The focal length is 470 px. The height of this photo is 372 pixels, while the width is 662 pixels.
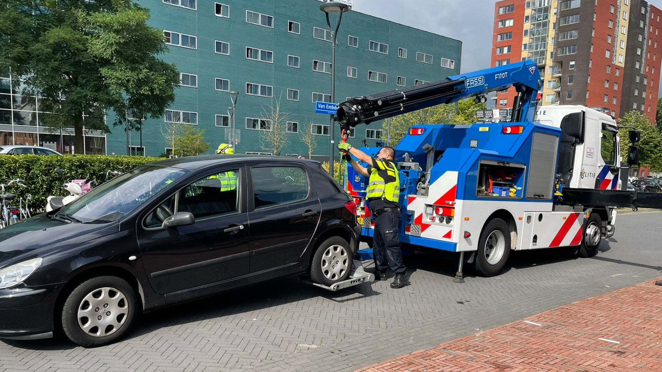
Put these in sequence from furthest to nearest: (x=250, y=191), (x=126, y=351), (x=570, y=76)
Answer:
(x=570, y=76) > (x=250, y=191) > (x=126, y=351)

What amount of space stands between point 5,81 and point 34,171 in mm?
31377

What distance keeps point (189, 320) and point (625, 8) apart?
248 feet

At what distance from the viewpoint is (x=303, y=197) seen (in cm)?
560

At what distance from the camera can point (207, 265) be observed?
473 centimetres

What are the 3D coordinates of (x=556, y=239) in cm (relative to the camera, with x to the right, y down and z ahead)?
(398, 95, 821)

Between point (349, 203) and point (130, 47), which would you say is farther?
point (130, 47)

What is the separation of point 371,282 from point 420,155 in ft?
8.32

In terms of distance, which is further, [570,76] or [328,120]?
[570,76]

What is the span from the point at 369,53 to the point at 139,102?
33.4 meters

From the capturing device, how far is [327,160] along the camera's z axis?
45658 millimetres

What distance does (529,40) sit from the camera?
65926 millimetres

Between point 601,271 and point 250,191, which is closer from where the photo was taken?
point 250,191

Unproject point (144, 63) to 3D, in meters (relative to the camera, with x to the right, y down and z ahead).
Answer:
(-9.26, -6.13, 23.24)

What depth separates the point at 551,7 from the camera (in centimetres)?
6273

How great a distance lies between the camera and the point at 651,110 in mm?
71564

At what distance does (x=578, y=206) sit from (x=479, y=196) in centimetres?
297

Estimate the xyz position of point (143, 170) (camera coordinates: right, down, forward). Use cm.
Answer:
(-214, -18, 534)

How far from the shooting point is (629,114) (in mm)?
53966

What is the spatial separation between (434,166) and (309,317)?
3.07m

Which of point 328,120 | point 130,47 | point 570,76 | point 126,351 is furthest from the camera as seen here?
point 570,76

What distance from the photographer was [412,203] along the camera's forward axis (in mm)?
6986

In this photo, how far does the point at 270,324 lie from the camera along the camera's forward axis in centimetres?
491
